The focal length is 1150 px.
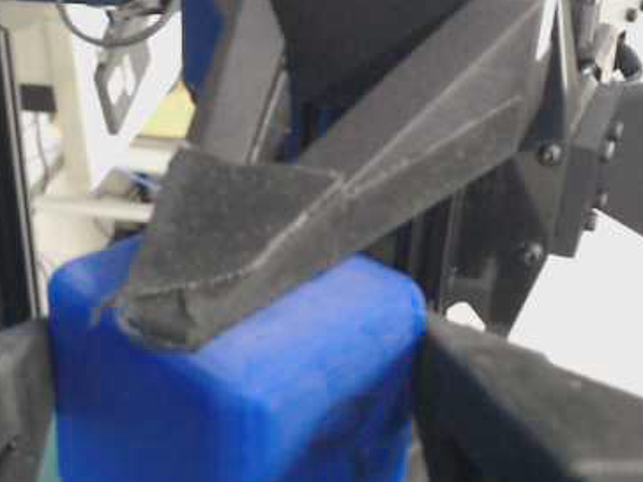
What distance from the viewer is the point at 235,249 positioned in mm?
141

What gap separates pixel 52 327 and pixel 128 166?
2.084 meters

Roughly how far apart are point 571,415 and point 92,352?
62mm

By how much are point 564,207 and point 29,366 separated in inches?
5.30

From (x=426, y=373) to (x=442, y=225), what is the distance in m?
0.082

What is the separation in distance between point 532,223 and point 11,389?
0.133 m

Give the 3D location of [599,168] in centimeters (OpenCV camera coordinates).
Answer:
(5.9, -1.5, 25.1)

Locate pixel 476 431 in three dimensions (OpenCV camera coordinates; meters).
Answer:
(0.017, 0.021, 0.126)

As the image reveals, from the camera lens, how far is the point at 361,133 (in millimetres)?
161

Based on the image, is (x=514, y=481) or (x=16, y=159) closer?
(x=514, y=481)

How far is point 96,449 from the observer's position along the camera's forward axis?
0.489ft

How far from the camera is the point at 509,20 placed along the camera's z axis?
179 mm

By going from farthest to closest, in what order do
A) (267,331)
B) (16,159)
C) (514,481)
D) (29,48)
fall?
(29,48) > (16,159) > (267,331) > (514,481)

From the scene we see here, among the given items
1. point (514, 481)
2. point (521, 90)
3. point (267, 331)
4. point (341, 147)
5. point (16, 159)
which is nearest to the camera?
point (514, 481)

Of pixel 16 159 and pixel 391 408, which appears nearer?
pixel 391 408

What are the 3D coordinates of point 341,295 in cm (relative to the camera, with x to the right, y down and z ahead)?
(0.3, 0.7, 14.6)

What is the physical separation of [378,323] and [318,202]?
18 mm

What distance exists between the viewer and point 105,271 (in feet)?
0.483

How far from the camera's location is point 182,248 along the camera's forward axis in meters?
0.142

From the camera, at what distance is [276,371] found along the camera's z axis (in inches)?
5.17

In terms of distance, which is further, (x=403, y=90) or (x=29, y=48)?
(x=29, y=48)

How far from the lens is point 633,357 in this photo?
257.1cm

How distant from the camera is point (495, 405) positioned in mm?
118
